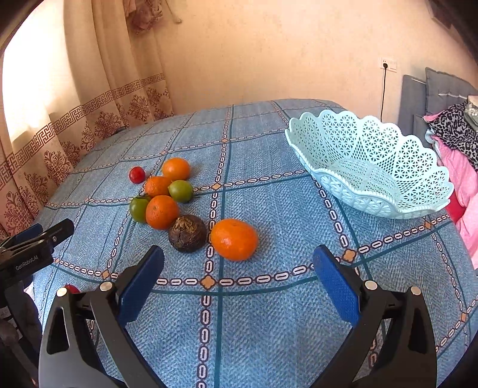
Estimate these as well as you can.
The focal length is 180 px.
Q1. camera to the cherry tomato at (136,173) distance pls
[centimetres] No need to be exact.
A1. approximately 27 centimetres

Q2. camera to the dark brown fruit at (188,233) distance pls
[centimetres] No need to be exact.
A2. approximately 17 centimetres

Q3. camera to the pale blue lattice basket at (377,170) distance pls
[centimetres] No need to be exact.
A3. approximately 20 centimetres

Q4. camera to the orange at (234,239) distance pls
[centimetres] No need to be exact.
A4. approximately 14 centimetres

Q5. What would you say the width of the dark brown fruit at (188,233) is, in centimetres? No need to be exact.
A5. approximately 4 centimetres

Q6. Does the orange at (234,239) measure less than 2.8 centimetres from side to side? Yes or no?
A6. no

